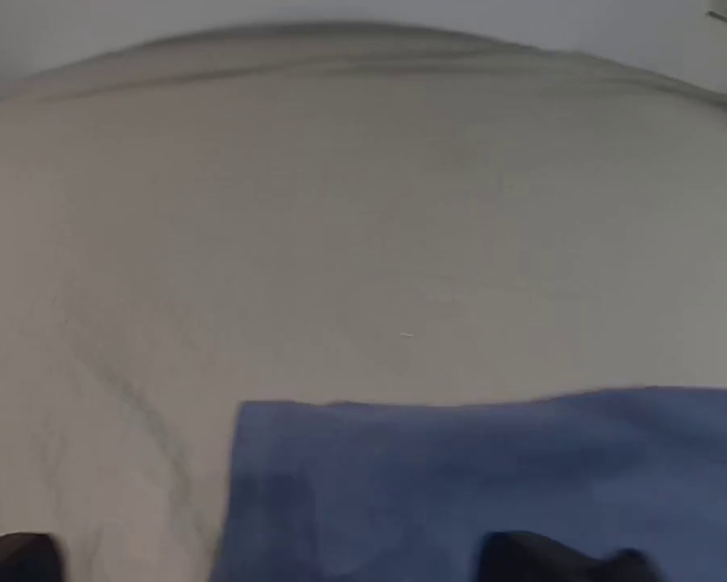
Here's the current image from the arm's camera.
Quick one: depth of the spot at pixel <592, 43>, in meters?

0.892

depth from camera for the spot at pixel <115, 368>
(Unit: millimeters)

190

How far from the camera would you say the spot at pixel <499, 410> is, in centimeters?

18.5

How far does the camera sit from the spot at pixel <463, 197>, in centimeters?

32.8

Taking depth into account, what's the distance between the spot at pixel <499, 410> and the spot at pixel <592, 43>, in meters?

1.055

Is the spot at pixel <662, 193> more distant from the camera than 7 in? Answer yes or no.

yes

